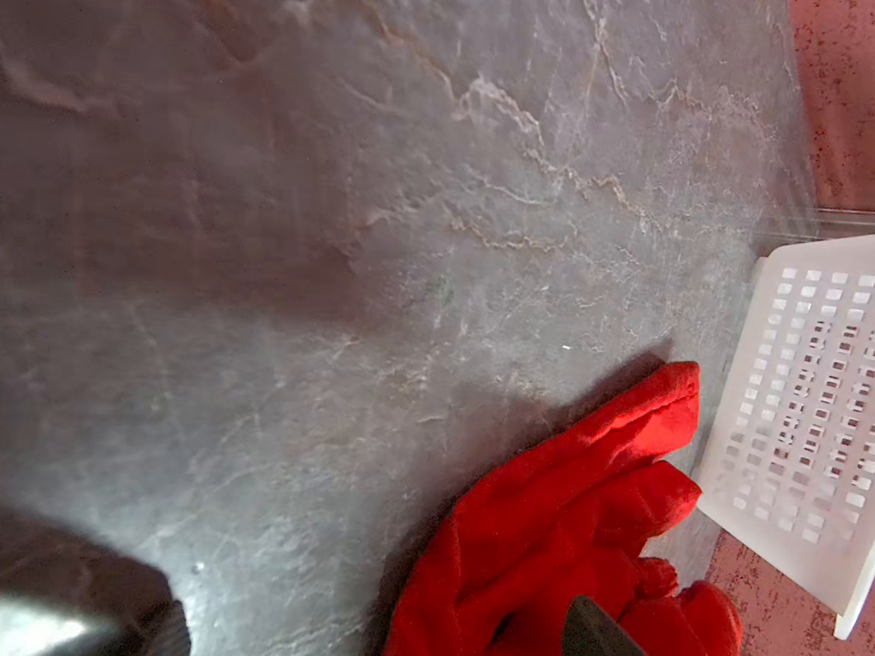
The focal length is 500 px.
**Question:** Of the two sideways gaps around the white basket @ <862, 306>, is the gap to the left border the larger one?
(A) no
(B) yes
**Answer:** B

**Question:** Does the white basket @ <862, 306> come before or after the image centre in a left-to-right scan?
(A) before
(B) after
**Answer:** B

